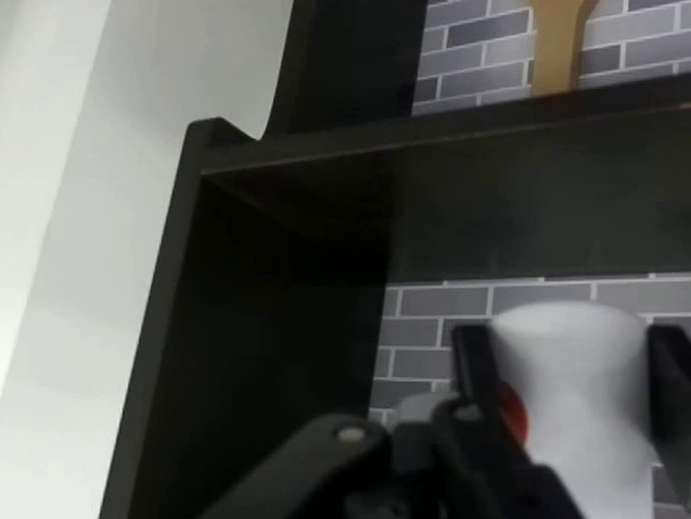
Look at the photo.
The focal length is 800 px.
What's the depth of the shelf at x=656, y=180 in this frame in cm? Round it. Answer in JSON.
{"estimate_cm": 22}
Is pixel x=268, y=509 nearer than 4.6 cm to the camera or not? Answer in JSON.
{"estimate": false}
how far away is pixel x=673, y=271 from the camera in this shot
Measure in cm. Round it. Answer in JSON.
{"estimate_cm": 29}
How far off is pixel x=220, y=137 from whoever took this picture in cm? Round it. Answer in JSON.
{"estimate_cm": 28}
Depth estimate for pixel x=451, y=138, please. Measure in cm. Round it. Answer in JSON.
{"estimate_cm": 22}
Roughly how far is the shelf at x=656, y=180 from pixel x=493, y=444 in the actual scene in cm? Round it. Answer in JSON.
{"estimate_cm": 14}
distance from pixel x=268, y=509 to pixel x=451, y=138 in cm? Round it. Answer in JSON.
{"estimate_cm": 14}
